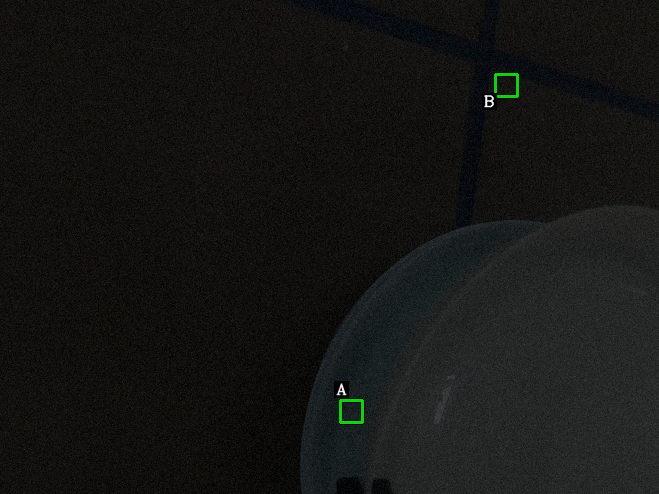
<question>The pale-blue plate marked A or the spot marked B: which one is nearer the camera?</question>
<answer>pale-blue plate marked A</answer>
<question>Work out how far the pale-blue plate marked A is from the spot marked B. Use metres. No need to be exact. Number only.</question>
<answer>0.17</answer>
